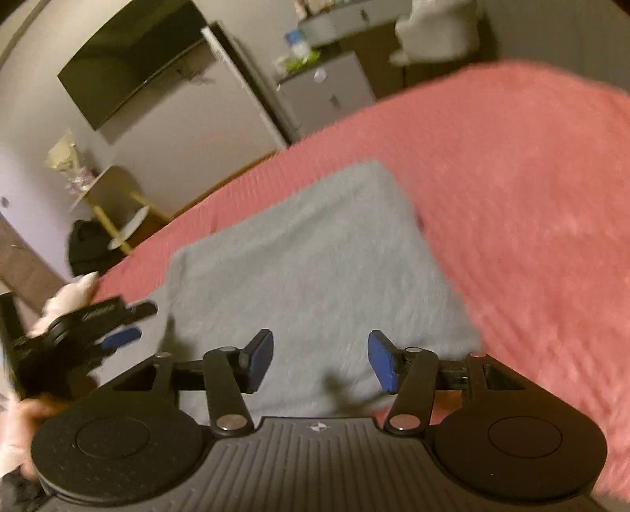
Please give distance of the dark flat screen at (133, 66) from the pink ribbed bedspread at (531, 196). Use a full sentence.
Taking depth into account, the dark flat screen at (133, 66) and the pink ribbed bedspread at (531, 196) are 2.05 metres apart.

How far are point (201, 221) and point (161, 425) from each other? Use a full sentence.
Measured point to point, point (201, 221) and point (161, 425) are 0.54 metres apart.

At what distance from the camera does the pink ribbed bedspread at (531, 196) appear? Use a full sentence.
The camera is separated from the pink ribbed bedspread at (531, 196) by 0.24 metres.

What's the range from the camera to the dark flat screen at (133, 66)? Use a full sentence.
The depth at the dark flat screen at (133, 66) is 1.24 metres.

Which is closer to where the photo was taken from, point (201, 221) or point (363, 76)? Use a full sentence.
Comparing how far point (201, 221) and point (363, 76) are from the camera, the nearer is point (201, 221).

